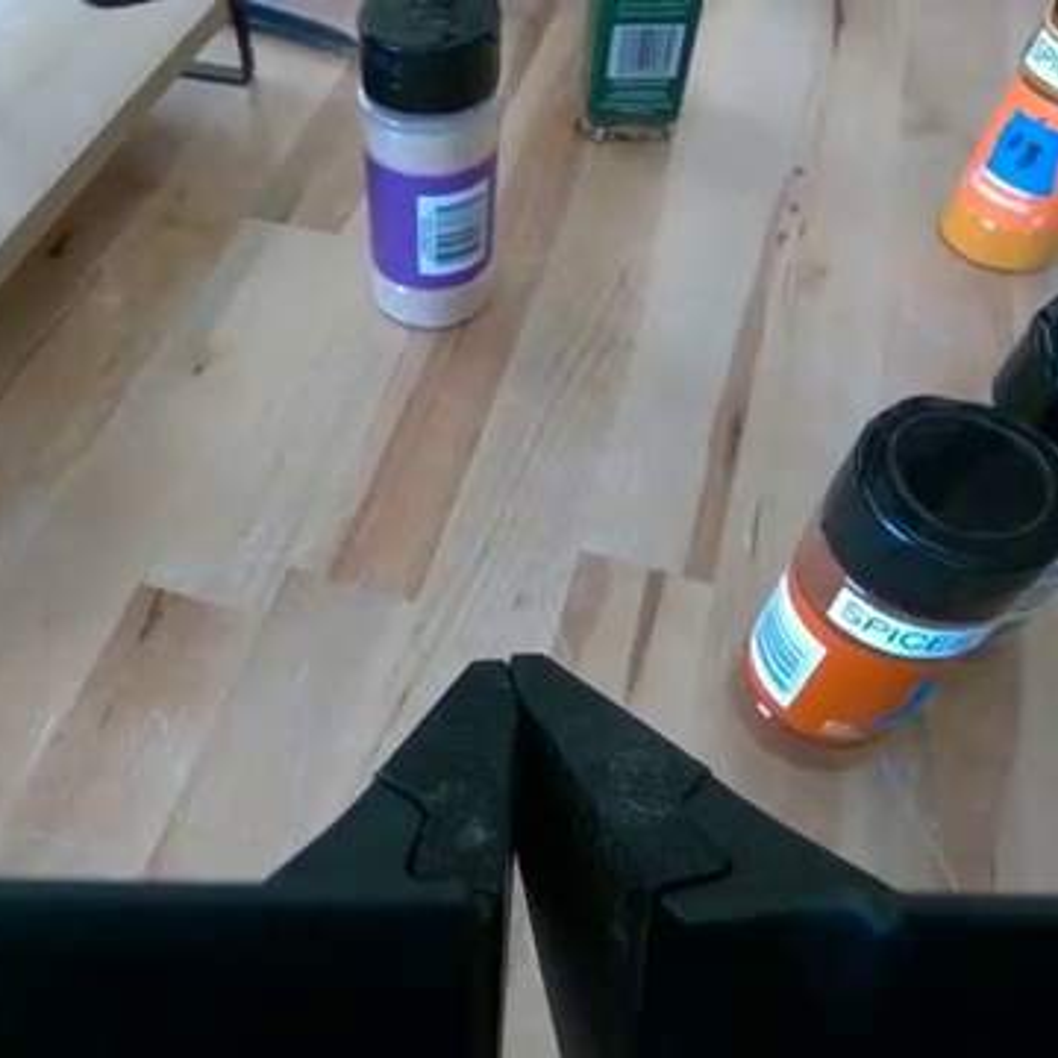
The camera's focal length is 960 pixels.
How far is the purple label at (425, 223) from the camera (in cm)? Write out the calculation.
Physical size ≈ 4.3 cm
Endpoints: (372, 225), (492, 222)
Size in pixels = √((492 - 372)² + (225 - 222)²) = 120 px
Distance from the camera = focal length · physical size / size in pixels = 960 · 4.3 / 120 = 34.4 cm
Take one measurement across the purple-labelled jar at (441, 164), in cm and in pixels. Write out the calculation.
Physical size ≈ 4.3 cm
Endpoints: (368, 164), (495, 164)
Size in pixels = 495 - 368 = 127 px
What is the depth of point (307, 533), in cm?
31.9
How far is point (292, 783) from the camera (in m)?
0.271
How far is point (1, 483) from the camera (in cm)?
33.4
